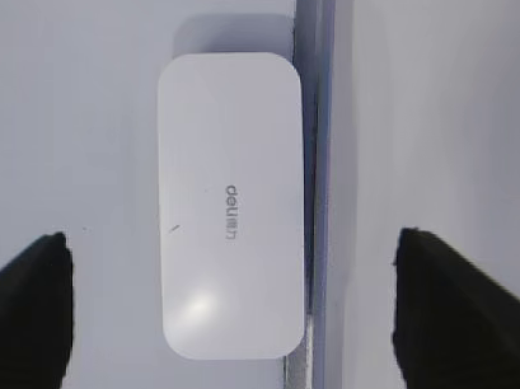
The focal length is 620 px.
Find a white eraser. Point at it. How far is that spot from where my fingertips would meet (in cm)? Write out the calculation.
Where the fingertips would meet: pixel (232, 271), depth ≈ 12.1 cm
White eraser: pixel (230, 126), depth ≈ 26.7 cm
Forward = object depth - fingertip depth = 26.7 - 12.1 = 14.6 cm
Right of the fingertips ≈ -0.2 cm
Down from the fingertips ≈ -3.2 cm
Distance = √(forward² + right² + down²) = √(14.6² + (-0.2)² + (-3.2)²) = 14.9 cm
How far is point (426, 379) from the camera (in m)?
0.10
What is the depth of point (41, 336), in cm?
10.2
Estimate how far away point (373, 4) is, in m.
0.30
